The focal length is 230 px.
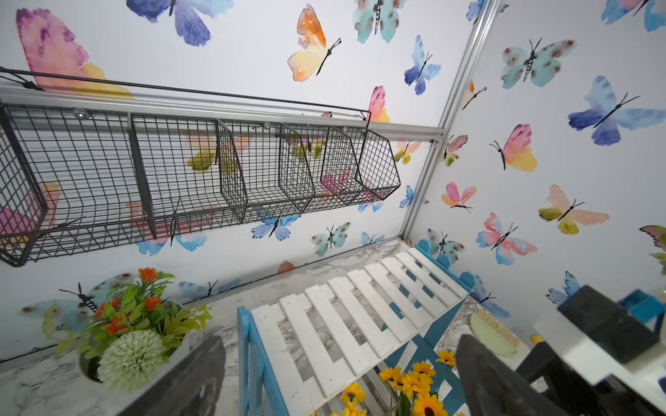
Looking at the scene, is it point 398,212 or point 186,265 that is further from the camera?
point 398,212

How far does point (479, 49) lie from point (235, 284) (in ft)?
3.03

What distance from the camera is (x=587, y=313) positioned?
0.462 ft

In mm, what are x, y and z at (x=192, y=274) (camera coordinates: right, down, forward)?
(-328, 134, 532)

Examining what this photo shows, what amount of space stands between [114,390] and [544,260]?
91.6 cm

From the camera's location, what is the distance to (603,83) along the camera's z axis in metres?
0.51

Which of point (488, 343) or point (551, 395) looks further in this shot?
point (488, 343)

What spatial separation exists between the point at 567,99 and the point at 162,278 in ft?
2.97

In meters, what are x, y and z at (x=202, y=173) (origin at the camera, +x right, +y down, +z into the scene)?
(-0.251, -0.067, 0.438)

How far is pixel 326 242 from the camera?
751 mm

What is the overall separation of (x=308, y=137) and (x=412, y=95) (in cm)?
34.5

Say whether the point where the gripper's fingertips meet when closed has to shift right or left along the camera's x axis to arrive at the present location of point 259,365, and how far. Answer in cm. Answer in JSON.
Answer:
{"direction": "left", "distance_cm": 6.3}

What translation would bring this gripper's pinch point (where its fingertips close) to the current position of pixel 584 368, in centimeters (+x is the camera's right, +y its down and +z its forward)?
(14.0, 3.2, 3.6)

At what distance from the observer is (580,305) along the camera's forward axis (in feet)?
0.48

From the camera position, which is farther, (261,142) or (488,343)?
(488,343)

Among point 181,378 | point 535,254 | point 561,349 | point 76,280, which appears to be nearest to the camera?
point 181,378

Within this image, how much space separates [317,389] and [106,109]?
15.96 inches

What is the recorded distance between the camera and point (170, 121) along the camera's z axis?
1.179 feet

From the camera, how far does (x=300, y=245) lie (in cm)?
69.1

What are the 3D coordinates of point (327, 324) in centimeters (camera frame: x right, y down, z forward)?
(-0.9, 11.1, 24.4)

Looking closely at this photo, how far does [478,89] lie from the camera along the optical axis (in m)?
0.70

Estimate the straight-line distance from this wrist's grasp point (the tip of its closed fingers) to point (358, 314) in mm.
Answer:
179

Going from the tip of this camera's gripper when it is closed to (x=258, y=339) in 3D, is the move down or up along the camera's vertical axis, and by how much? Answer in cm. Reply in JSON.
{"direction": "down", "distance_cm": 5.8}

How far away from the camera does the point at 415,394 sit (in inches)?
12.47

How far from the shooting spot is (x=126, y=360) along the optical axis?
280 mm

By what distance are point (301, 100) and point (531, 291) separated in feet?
2.61

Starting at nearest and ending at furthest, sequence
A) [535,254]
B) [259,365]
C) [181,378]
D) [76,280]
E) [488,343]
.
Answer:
[181,378] → [259,365] → [76,280] → [488,343] → [535,254]
